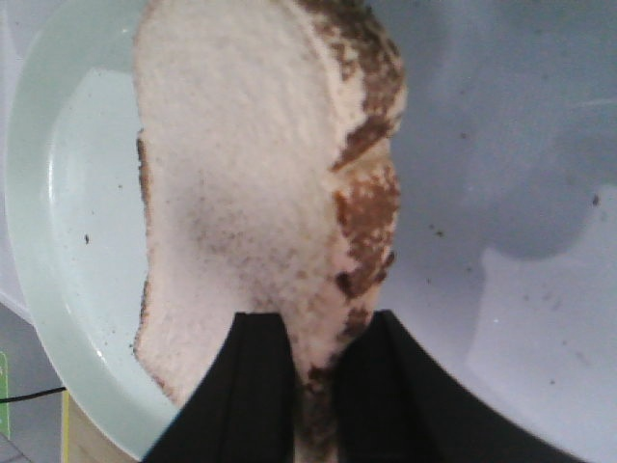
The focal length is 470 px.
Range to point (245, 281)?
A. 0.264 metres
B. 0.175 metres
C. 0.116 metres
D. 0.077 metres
C
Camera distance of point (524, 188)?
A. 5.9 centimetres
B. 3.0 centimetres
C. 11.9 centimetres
C
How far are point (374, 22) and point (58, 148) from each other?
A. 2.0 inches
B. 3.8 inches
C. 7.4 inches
C
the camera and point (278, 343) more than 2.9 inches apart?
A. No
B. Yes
B
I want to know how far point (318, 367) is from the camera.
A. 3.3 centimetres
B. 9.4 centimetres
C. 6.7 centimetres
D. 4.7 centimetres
B
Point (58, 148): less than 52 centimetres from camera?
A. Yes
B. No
A
